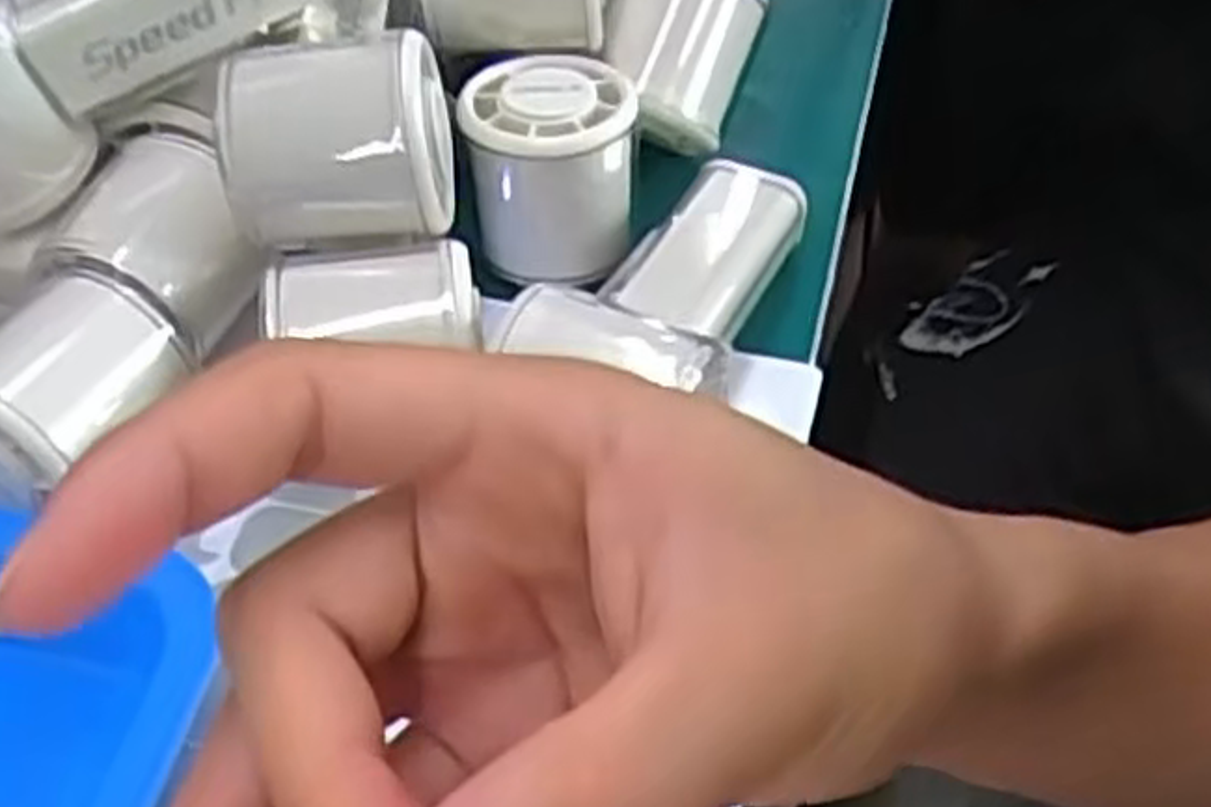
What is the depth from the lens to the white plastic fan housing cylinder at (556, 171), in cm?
44.6
